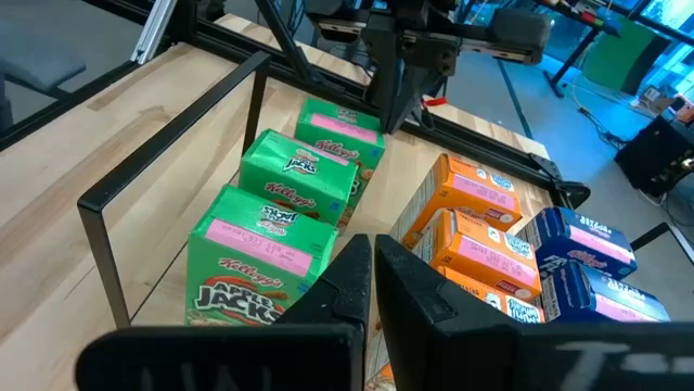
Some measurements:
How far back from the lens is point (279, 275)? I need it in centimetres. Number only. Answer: 18.4
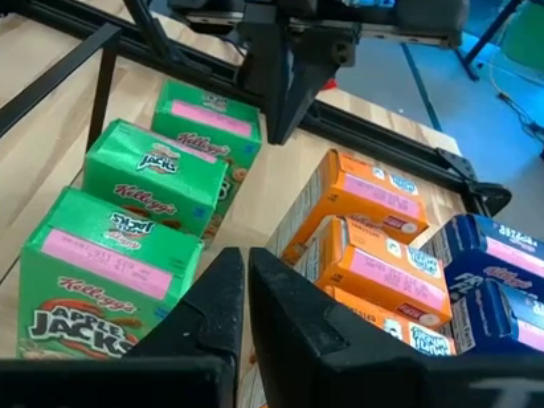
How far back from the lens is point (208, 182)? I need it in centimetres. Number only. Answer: 23.5
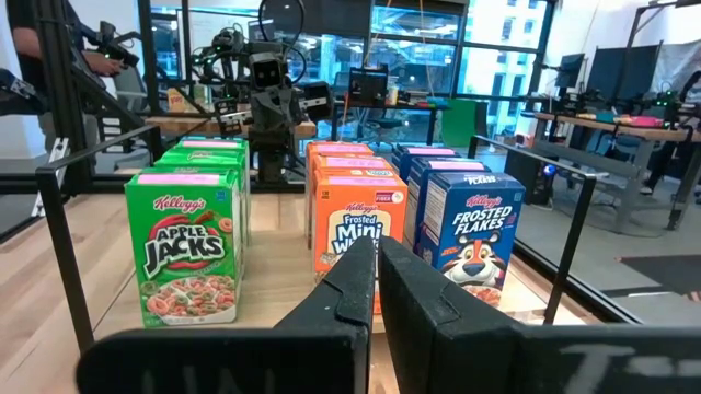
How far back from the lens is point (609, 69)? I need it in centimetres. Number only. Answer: 344.4
